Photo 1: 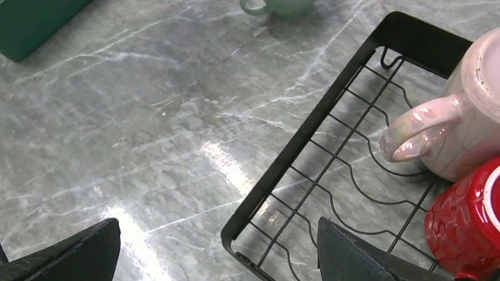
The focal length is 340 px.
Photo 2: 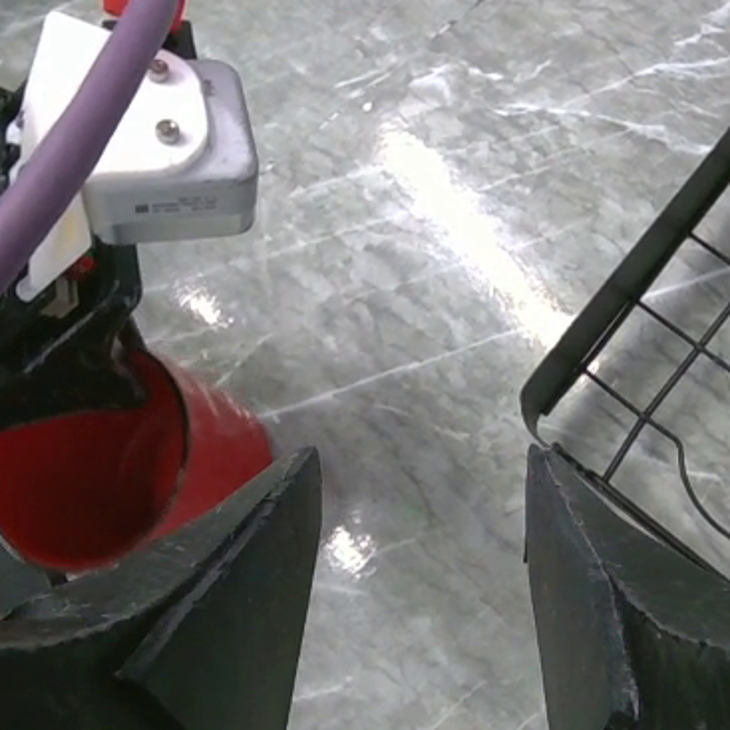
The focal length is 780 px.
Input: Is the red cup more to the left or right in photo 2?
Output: left
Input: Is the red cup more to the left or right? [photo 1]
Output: right
